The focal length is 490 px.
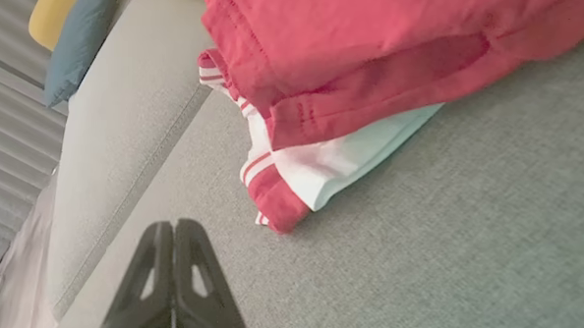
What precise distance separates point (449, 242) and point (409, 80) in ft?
0.195

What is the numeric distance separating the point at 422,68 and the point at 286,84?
0.048 m

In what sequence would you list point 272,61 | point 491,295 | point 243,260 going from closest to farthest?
point 491,295 → point 272,61 → point 243,260

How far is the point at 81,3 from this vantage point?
1.750 metres

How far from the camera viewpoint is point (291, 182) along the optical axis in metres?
0.221

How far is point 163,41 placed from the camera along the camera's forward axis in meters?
0.809

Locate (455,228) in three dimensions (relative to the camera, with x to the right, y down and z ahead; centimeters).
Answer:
(5.3, 2.2, 17.9)

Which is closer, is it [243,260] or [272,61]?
[272,61]

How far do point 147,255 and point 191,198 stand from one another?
24.7cm

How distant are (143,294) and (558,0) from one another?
152 millimetres

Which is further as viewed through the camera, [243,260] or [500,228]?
[243,260]

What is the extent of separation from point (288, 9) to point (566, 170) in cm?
11.6

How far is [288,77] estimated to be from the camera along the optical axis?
0.197m

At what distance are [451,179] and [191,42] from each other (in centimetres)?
56.1

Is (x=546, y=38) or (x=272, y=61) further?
(x=272, y=61)

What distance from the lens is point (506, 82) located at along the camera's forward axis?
19.4 centimetres

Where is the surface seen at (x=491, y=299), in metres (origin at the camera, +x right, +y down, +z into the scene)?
(0.058, 0.041, 0.161)

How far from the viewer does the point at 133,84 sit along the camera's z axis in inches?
31.23

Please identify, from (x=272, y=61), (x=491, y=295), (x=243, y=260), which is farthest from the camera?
(x=243, y=260)

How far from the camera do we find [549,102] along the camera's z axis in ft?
0.591

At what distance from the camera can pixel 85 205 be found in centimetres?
70.3

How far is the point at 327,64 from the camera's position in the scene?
7.49 inches

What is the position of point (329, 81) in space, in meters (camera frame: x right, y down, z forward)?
(0.013, -0.032, 0.198)
